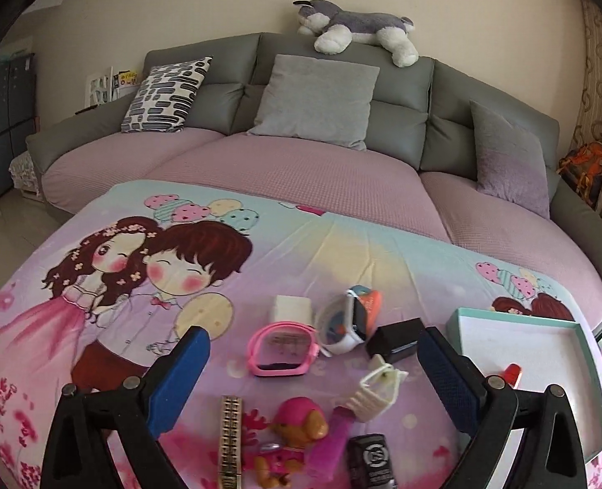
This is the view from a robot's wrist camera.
Question: Give the depth of point [183, 271] relative to the camera.
A) 59.6cm B) 124.0cm C) 28.7cm
Answer: C) 28.7cm

Question: what depth is point [348, 233] at
A) 61.1cm B) 24.9cm C) 39.0cm D) 15.9cm
Answer: C) 39.0cm

Question: Would you say point [298, 183] sits under 26cm away from the camera?
A) No B) Yes
Answer: A) No

Question: Give the 3D distance separating point [298, 183] and point [348, 233].
A) 13.6cm B) 19.8cm
Answer: B) 19.8cm

